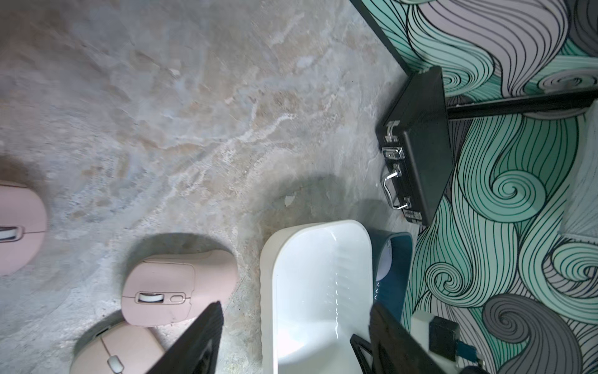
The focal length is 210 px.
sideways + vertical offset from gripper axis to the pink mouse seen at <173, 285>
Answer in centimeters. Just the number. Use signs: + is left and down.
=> (10.9, 6.7)
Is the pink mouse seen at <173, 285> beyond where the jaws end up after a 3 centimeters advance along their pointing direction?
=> Yes.
